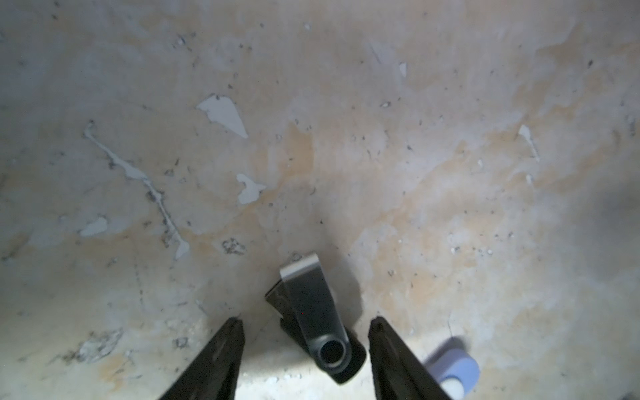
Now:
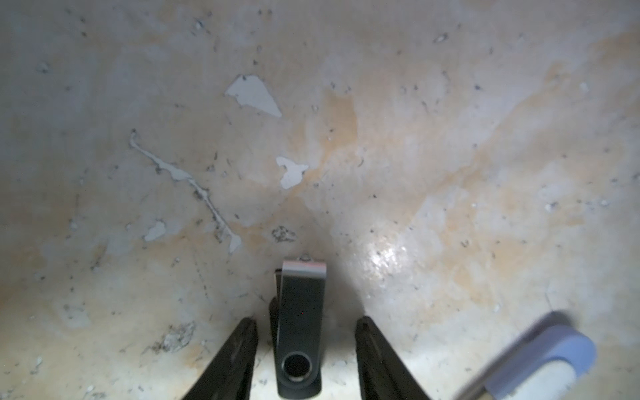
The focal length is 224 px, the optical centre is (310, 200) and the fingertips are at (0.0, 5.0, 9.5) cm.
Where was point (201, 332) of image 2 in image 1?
[128, 341]
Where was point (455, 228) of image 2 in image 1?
[384, 259]
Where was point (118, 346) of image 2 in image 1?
[17, 353]
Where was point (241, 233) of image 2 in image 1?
[191, 240]
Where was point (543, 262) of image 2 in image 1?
[447, 294]
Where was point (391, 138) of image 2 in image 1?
[340, 175]
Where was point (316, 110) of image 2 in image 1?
[280, 139]
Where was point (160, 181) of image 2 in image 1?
[111, 176]
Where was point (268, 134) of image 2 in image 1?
[232, 151]
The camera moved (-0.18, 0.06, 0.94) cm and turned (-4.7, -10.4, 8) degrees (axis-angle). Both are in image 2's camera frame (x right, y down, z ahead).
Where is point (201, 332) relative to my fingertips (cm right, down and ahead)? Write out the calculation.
Same point in image 1: (128, 341)
Lens distortion: small, but non-square pixels can throw off triangulation
Estimated depth ≈ 9.6 cm
Right of the camera ≈ -4.6 cm
Down from the camera ≈ 5.2 cm
Offset = (right, down, depth) - fingertips = (-4.6, 5.2, 9.6) - (0.0, 5.0, 9.5) = (-4.6, 0.2, 0.1) cm
Between the fingers? maybe
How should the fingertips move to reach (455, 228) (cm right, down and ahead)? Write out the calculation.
Same point in image 1: (384, 259)
Lens distortion: small
Corrected for the turn = (384, 259) rotated by (4.7, 10.4, -8) degrees = (438, 229)
Shift in x = 438 - 455 = -17 px
Pixels from centre = 438 - 310 = 128 px
Depth = (focal length · move right - pixels from centre · move ahead) / shift = (224 · (-0.18) - 128 · 0.94) / (-17) = (-40.32 - 120.32) / (-17) = -160.64 / (-17) = 9.4 cm
Right of the camera = (x - centre x) · depth / focal length = (455 - 310) · 9.4 / 224 = 6.1 cm
Down from the camera = (y - centre y) · depth / focal length = (228 - 200) · 9.4 / 224 = 1.2 cm
Offset = (right, down, depth) - fingertips = (6.1, 1.2, 9.4) - (0.0, 5.0, 9.5) = (6.1, -3.8, -0.1) cm
Between the fingers? no
